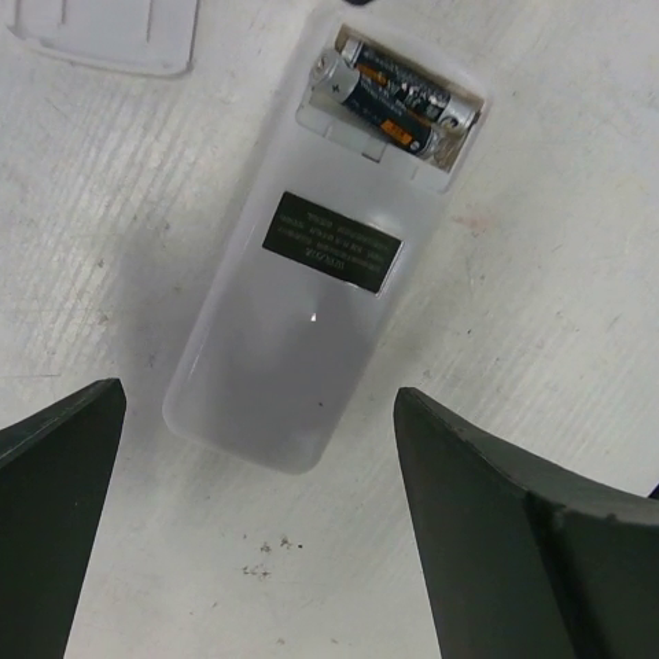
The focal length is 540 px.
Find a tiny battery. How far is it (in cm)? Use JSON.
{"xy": [337, 78], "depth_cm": 14.4}
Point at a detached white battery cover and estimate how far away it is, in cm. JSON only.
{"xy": [120, 35], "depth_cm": 15.1}
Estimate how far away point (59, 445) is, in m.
0.11
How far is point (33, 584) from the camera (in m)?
0.10
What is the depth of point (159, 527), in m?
0.20
